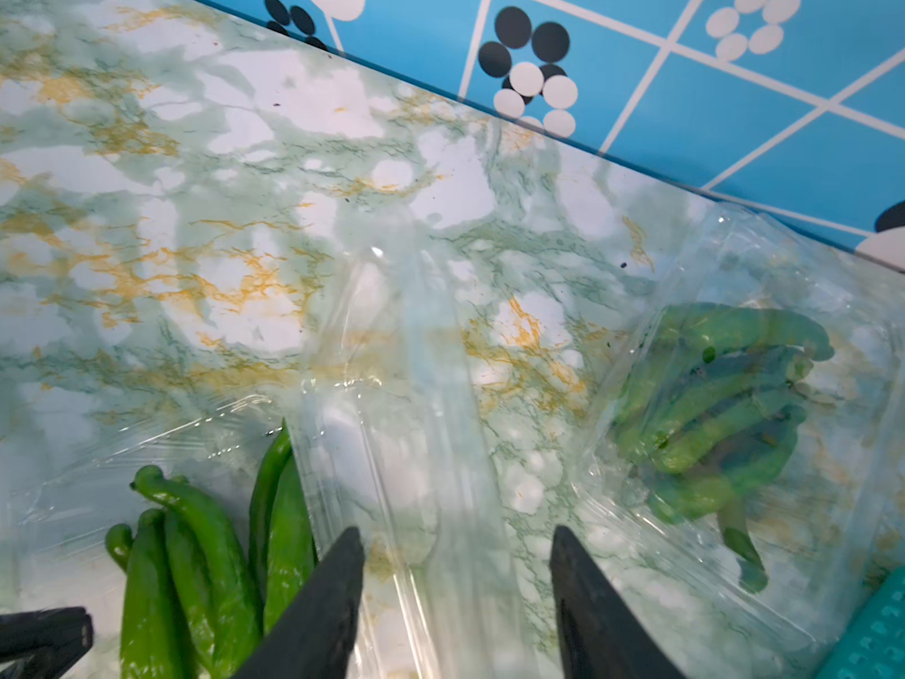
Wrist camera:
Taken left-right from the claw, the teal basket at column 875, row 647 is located 219 mm right.
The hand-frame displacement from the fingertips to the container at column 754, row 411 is 177 mm right, 47 mm down and 115 mm forward.
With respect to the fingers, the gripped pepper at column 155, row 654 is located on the left.
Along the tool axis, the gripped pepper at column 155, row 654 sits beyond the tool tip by 30 mm.
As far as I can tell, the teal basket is 193 mm from the camera.
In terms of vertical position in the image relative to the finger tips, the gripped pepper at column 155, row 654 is further down.
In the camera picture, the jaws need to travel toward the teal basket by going down.
